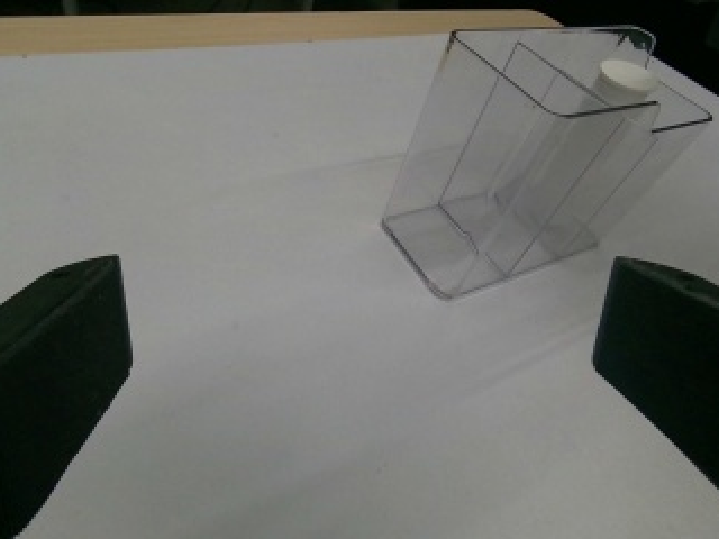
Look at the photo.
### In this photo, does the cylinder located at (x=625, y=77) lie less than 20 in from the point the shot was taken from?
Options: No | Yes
Yes

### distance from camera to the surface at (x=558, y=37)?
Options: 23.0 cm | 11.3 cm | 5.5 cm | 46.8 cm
23.0 cm

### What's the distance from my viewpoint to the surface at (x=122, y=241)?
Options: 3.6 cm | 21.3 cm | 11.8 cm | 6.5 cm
21.3 cm

